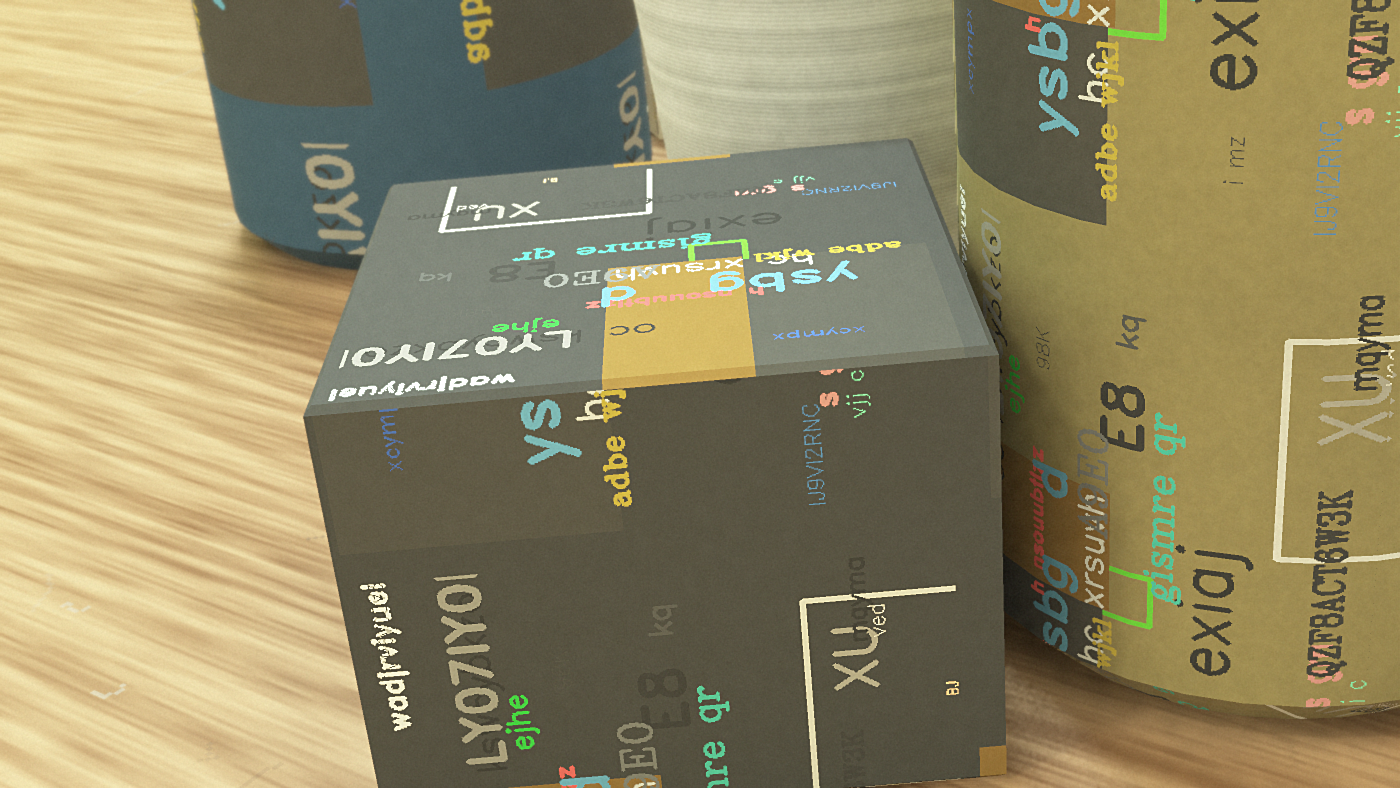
depth at the box at pixel (669, 479):
7.3 inches
range to the surface at (656, 479):
7.3 inches
the surface at (1250, 165) distance to camera:
6.9 inches
the surface at (1368, 262) range from camera:
7.0 inches
distance from camera to the surface at (1136, 542):
7.8 inches
distance camera to the surface at (1006, 159):
7.7 inches
camera depth of the surface at (902, 415):
7.2 inches
